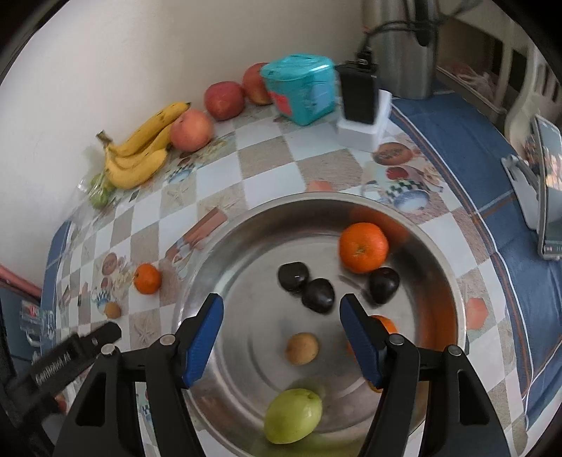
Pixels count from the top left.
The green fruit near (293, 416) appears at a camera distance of 111 mm.
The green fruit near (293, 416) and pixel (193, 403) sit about 85 mm from each other.
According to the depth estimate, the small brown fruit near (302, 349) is 142 mm from the camera.
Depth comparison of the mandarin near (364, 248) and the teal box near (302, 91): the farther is the teal box.
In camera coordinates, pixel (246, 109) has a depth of 333 mm.
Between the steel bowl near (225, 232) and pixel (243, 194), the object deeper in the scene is pixel (243, 194).
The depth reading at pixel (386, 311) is 154 mm.
